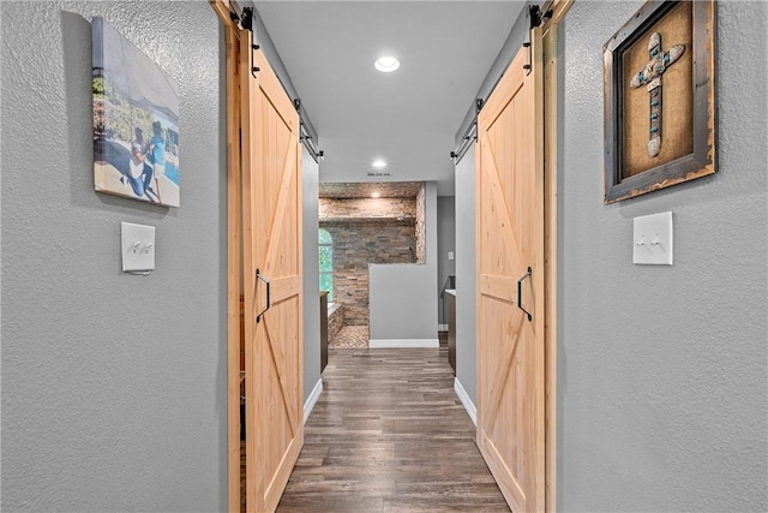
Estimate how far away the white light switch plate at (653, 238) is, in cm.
96.3
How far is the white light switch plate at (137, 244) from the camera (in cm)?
94.4
